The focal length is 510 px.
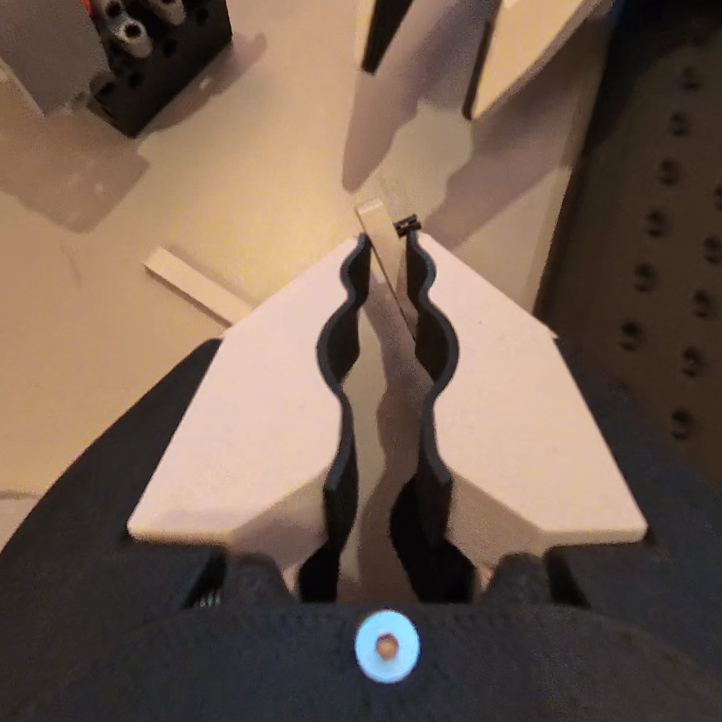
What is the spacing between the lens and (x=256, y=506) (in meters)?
0.070

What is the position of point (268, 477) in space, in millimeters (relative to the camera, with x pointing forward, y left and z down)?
(73, 12, 15)

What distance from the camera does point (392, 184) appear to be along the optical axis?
7.27 inches

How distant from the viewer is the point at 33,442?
16.4cm

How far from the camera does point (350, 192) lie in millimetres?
182

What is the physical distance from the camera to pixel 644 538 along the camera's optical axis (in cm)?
6.4

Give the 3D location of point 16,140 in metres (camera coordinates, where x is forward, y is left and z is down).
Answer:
(0.171, 0.116, -0.076)

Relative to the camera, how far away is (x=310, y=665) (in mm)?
53

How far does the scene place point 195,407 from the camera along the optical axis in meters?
0.084

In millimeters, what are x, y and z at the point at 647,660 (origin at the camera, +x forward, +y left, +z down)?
(51, -27, 28)

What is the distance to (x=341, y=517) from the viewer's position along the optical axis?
0.257 feet

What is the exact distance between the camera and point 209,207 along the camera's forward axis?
0.176 meters
